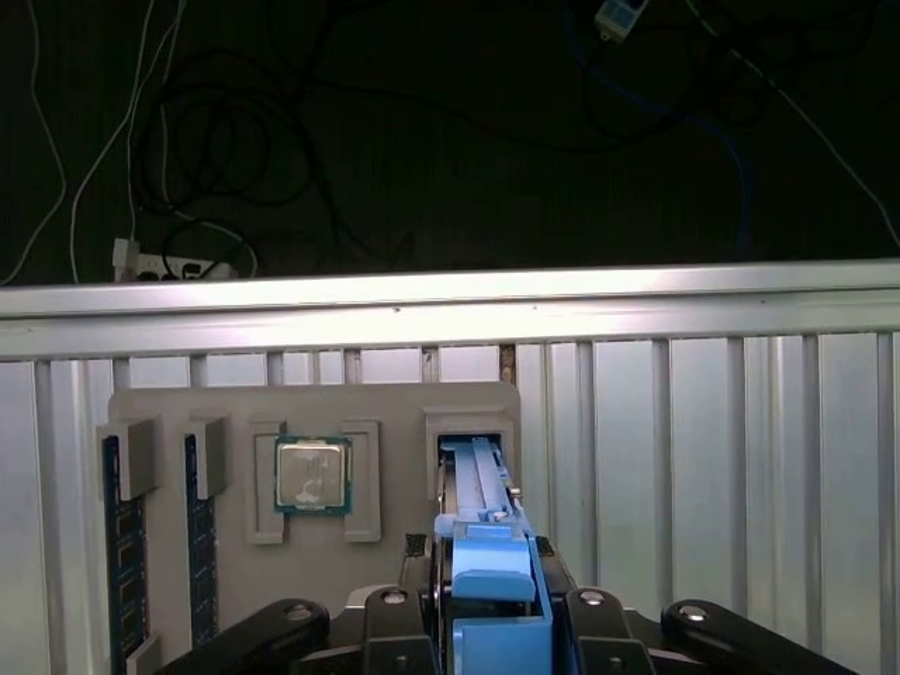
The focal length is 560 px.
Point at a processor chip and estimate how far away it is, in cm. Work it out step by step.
Pixel: (311, 464)
Endpoints: (276, 474), (349, 474)
Apparent size = 349 - 276 = 73 px
Real size: about 3.5 cm
Depth = focal length * real size / apparent size = 560 * 3.5 / 73 = 26.8 cm
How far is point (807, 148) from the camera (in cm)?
114.1
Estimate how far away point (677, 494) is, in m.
0.293
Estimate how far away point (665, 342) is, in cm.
29.1
